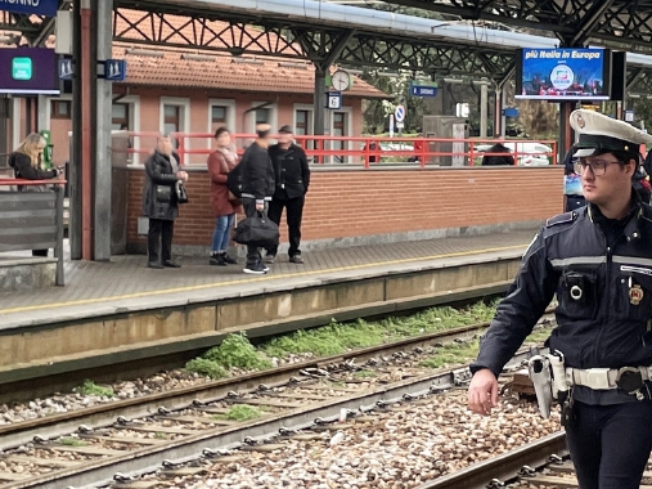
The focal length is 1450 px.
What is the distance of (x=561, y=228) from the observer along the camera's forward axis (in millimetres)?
4746

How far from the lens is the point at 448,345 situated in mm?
14861

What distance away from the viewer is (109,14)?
55.0ft

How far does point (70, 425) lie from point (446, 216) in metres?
13.4

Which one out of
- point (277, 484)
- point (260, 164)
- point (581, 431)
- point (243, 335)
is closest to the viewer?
point (581, 431)

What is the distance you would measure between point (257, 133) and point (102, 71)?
2003mm

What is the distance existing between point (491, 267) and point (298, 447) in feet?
31.7

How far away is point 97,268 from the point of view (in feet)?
53.0

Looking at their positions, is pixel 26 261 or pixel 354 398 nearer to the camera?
pixel 354 398

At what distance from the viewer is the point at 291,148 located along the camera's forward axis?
17.2 meters

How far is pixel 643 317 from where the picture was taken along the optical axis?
15.0ft

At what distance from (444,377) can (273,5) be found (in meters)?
19.2

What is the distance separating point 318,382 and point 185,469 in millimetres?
3852

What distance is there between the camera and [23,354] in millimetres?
11183

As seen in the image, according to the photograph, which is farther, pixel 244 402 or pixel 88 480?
pixel 244 402

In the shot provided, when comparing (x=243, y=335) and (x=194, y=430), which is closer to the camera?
(x=194, y=430)

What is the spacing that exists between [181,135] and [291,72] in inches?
1044

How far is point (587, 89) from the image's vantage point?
25.0m

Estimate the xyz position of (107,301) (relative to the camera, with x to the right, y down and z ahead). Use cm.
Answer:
(-195, 51, 1295)

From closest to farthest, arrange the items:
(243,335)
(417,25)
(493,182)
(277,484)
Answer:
1. (277,484)
2. (243,335)
3. (493,182)
4. (417,25)

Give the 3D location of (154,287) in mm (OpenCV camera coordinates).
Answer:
(-1692, 426, 14383)

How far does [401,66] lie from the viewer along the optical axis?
4355 centimetres

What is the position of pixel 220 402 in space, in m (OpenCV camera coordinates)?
(-0.83, 1.23, 11.39)
